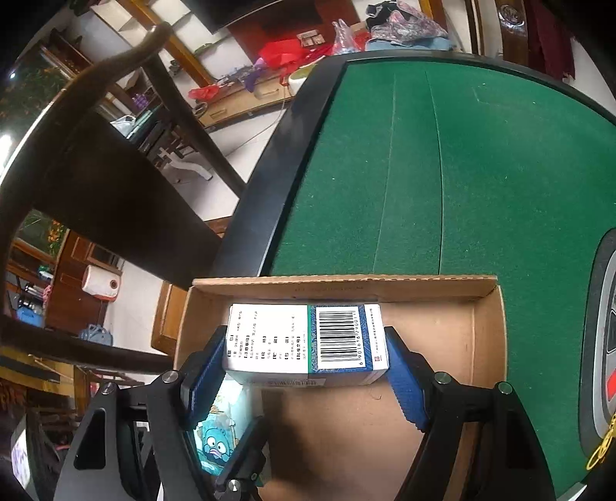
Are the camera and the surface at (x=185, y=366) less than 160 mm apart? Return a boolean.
True
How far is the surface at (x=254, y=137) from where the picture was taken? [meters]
1.640 m.
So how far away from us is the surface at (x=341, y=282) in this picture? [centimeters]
12.5 cm.
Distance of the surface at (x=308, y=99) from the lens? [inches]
11.1 in.
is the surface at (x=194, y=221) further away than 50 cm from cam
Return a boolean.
False
